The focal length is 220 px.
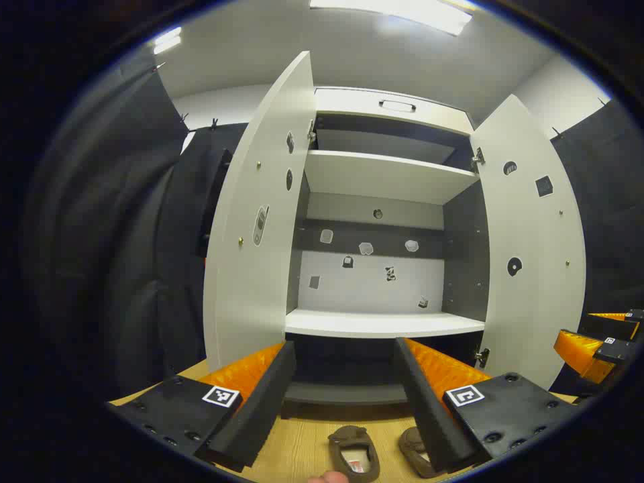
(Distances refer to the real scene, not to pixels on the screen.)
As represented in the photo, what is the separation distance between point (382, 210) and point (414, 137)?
0.32 meters

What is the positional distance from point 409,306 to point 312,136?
0.68 m

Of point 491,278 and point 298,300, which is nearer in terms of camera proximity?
point 491,278

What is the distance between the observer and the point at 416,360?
103 mm

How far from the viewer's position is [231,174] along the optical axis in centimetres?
18.8

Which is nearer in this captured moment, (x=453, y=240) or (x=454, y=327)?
(x=454, y=327)

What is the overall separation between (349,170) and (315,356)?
0.68 m

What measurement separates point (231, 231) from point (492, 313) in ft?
1.76

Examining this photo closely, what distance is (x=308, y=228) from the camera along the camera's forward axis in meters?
0.74

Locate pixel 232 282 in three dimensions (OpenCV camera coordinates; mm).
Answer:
(-89, 45, 195)

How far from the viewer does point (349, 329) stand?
41.7cm

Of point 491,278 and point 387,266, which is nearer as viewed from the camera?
point 491,278

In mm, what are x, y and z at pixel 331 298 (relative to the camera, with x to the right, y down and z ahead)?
(30, 218, 694)

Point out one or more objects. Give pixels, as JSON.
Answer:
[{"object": "floor", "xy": [305, 449]}]

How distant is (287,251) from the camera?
415 mm

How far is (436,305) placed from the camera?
66.1 centimetres

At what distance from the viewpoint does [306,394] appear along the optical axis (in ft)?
1.23

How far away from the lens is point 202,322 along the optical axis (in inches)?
31.32
